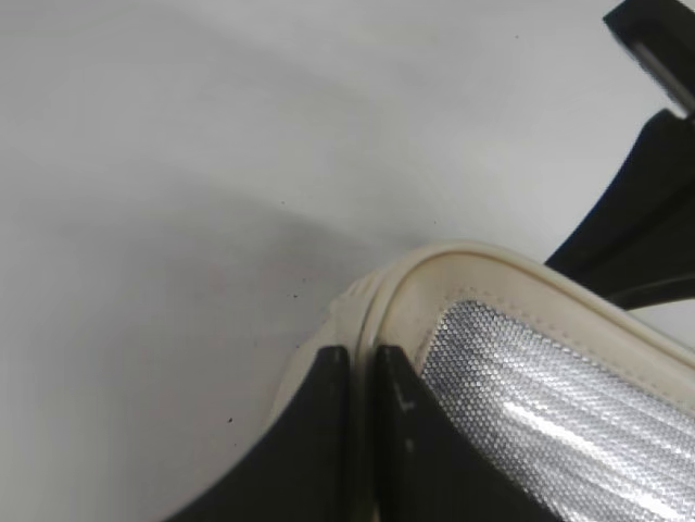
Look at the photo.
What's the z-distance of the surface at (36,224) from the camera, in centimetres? Around 24.7 cm
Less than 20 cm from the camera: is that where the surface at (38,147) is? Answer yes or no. No
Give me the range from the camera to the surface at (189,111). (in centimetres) Around 27.6 cm
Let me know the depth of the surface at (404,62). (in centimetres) Around 31.2 cm
